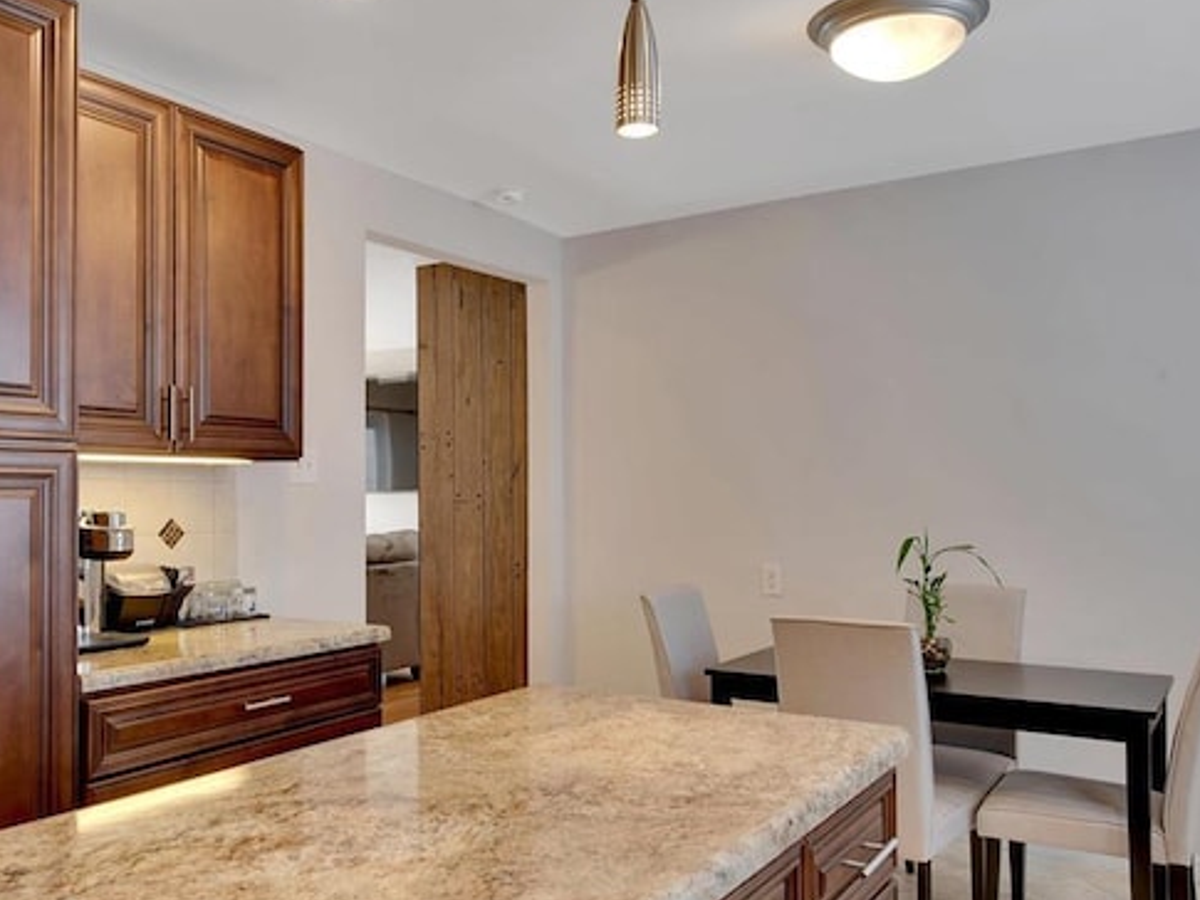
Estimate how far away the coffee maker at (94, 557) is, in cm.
255.5
